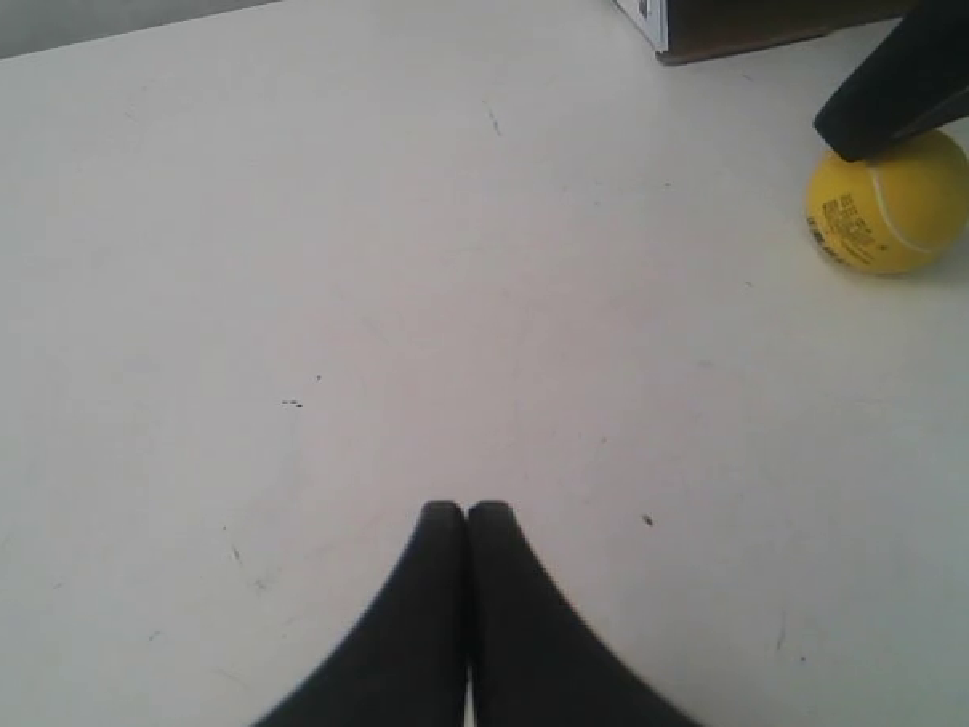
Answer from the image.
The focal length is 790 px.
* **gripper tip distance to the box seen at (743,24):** 42.4 centimeters
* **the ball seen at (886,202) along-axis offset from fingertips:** 18.5 centimeters
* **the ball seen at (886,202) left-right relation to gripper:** right
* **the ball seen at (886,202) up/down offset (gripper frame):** 2.1 centimeters up
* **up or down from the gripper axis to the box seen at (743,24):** up
